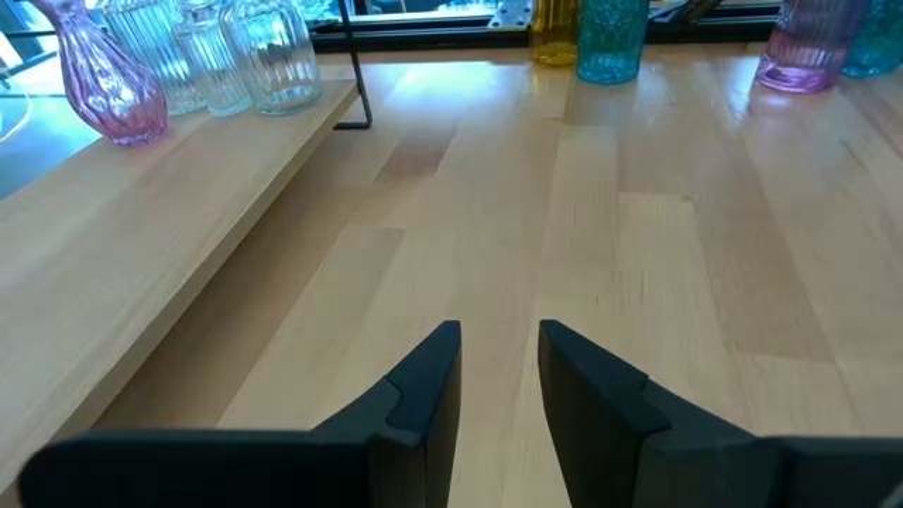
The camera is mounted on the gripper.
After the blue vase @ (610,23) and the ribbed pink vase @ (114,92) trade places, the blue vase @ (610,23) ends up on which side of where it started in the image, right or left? left
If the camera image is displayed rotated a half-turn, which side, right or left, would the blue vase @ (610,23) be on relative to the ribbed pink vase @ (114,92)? left
